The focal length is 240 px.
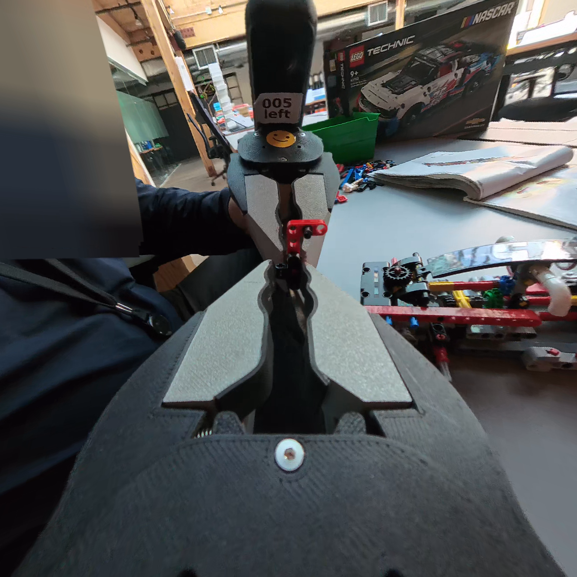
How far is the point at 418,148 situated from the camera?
2.227 ft

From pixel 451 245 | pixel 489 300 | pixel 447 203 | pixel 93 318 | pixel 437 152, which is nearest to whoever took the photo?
pixel 489 300

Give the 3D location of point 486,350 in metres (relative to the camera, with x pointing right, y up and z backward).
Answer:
(0.142, -0.045, -0.174)

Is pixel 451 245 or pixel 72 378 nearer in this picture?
pixel 72 378

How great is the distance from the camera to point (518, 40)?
3.638 meters

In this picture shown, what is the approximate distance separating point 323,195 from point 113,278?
0.827 ft

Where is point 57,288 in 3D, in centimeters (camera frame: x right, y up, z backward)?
(-20.7, 0.0, -21.7)

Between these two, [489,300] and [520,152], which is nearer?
[489,300]

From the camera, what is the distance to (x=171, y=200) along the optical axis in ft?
1.140

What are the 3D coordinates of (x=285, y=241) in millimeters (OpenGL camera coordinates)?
(-3, 42, -214)

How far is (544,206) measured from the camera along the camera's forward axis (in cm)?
31.0

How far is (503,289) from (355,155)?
63.0 centimetres

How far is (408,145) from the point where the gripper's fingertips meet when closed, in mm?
802

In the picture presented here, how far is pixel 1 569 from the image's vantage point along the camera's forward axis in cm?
15.9

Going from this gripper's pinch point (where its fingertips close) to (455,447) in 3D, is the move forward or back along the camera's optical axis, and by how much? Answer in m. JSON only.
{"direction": "back", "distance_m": 0.098}

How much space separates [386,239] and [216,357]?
1.042 feet

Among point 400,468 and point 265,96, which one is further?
point 265,96

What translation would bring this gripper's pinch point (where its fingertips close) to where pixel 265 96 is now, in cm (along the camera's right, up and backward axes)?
(-1.8, 13.6, -3.7)

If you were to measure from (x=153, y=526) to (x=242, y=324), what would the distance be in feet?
0.183

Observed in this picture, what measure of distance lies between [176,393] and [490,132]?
0.921 meters

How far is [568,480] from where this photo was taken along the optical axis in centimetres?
12.0

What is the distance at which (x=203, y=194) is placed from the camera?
341 mm

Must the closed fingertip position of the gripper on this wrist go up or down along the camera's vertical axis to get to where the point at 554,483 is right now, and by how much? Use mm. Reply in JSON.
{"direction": "down", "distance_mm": 111}

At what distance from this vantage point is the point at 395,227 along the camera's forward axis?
357mm

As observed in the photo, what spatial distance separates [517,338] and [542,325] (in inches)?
1.62

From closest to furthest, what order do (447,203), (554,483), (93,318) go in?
(554,483) < (93,318) < (447,203)

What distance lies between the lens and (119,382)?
0.226 meters
